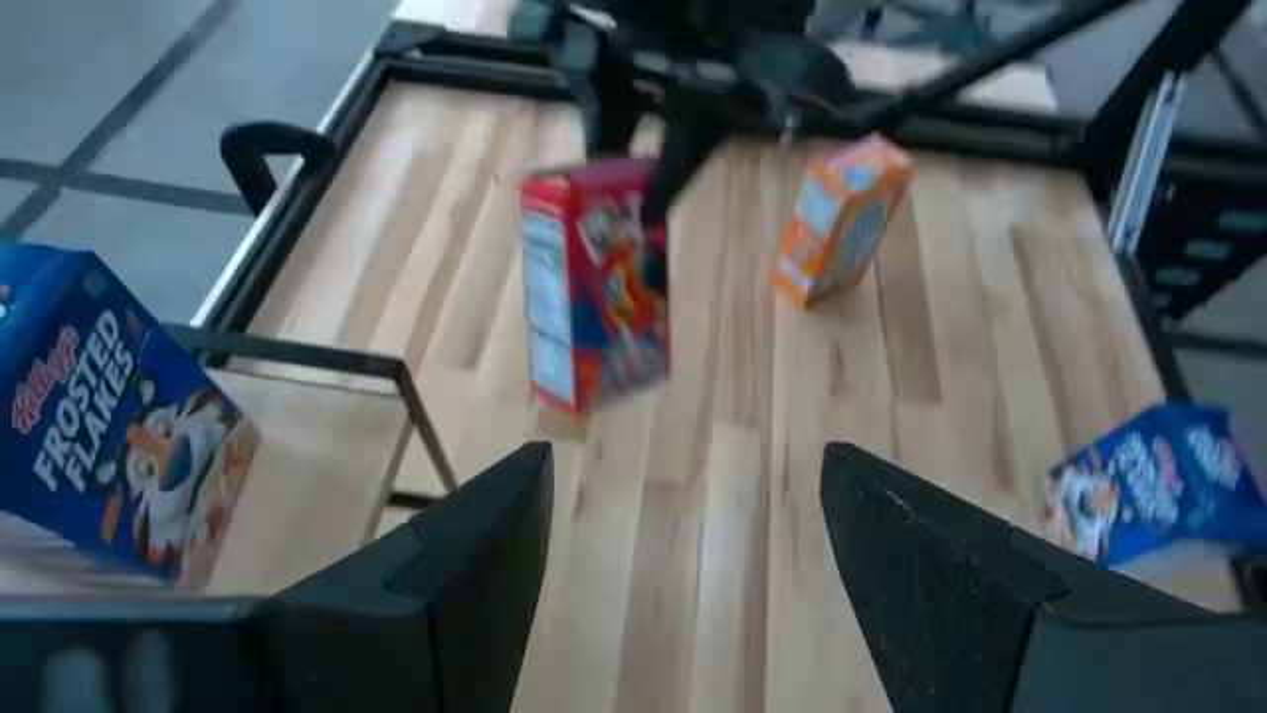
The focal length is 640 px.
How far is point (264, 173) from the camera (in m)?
0.582
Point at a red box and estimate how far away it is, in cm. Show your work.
Pixel: (596, 256)
Edge pixels: (591, 163), (601, 403)
Apparent size = sqrt((601 - 591)^2 + (403 - 163)^2) = 240 px
Actual size: about 12.4 cm
Distance from the camera = focal length * actual size / apparent size = 640 * 12.4 / 240 = 33.1 cm
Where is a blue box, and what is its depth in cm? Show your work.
Pixel: (129, 442)
Edge pixels: (59, 535), (141, 308)
Apparent size = sqrt((141 - 59)^2 + (535 - 308)^2) = 241 px
Actual size: about 7.4 cm
Distance from the camera = focal length * actual size / apparent size = 640 * 7.4 / 241 = 19.7 cm
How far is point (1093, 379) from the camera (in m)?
0.516
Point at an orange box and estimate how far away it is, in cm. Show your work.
Pixel: (856, 185)
Edge pixels: (796, 300), (878, 135)
Apparent size = sqrt((878 - 796)^2 + (300 - 135)^2) = 184 px
Actual size: about 13.8 cm
Distance from the camera = focal length * actual size / apparent size = 640 * 13.8 / 184 = 48.0 cm
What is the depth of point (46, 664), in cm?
3.6
